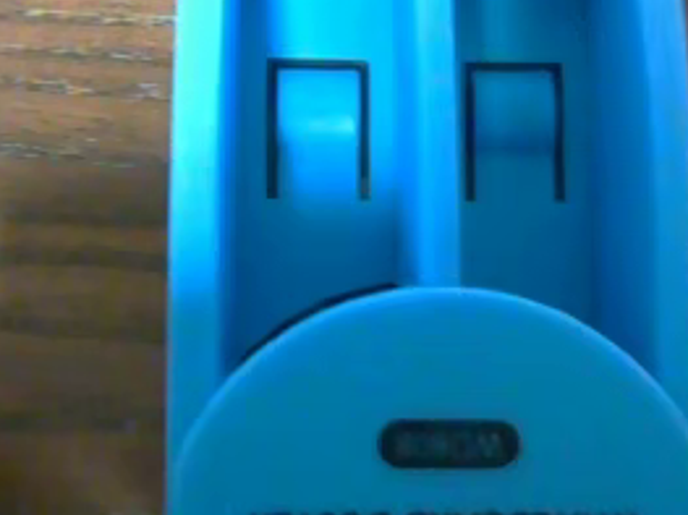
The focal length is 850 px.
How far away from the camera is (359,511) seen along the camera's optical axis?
75 millimetres

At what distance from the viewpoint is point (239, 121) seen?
91mm

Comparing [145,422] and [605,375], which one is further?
[145,422]

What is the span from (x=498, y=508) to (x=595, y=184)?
0.124ft

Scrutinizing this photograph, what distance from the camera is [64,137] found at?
10.5 cm

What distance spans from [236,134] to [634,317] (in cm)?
4.5

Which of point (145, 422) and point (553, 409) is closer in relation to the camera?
point (553, 409)

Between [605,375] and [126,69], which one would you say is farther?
[126,69]

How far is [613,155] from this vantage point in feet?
0.30

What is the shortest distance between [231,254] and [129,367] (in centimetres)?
2.6

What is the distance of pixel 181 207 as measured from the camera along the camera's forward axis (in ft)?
0.27

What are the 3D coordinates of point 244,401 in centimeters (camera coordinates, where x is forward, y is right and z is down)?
(7.5, -0.9, 1.3)

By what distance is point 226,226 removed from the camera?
0.281 feet

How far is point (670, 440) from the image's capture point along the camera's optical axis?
0.252ft

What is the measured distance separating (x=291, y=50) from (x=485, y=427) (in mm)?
46

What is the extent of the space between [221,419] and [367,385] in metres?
0.01

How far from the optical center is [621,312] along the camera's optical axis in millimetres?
89

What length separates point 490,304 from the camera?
7.6 centimetres

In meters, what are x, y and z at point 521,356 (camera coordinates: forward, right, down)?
(0.077, 0.016, 0.009)

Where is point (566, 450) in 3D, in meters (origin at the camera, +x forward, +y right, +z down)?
(0.076, 0.020, 0.017)

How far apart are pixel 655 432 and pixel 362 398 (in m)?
0.03
